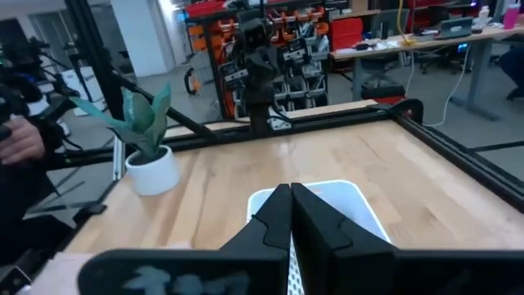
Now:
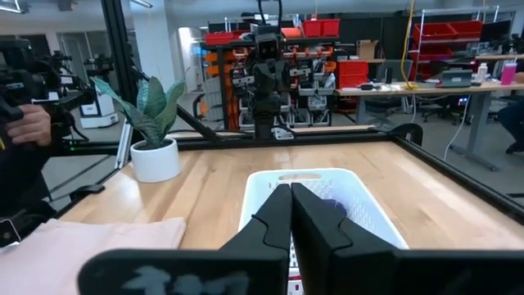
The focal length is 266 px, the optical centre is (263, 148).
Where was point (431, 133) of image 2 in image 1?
[430, 86]
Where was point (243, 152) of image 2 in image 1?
[241, 146]
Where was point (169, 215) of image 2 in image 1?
[175, 232]
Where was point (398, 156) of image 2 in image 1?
[399, 140]
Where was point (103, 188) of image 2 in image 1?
[105, 207]
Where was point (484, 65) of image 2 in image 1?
[485, 8]
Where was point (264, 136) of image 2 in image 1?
[261, 128]
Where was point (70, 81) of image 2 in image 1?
[51, 87]
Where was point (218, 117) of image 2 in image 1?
[211, 93]
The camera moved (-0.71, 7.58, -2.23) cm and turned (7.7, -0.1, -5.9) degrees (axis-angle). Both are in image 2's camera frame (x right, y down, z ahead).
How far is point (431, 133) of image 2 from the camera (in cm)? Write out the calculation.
Match in image 1: (430, 86)
Lens distortion: small
Without the rotation = (430, 86) rotated by (-7.7, 0.1, 5.9) degrees = (431, 140)
Disparity in y = 140 − 133 = 7 px, too small to triangulate
Depth ≈ 334.1 cm
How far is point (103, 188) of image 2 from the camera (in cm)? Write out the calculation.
Match in image 1: (105, 207)
Lens distortion: small
Without the rotation = (105, 207) rotated by (-7.7, 0.1, 5.9) degrees = (93, 228)
Disparity in y = 228 − 188 = 40 px
Pixels from centre = 228 − 148 = 80 px
Depth = (focal length × move down − pixels from centre × move ahead) ÷ disparity = (266 × 7.58 − 80 × (-2.23)) ÷ 40 = (2016.28 − (-178.4)) ÷ 40 = 2194.68 ÷ 40 = 54.9 cm
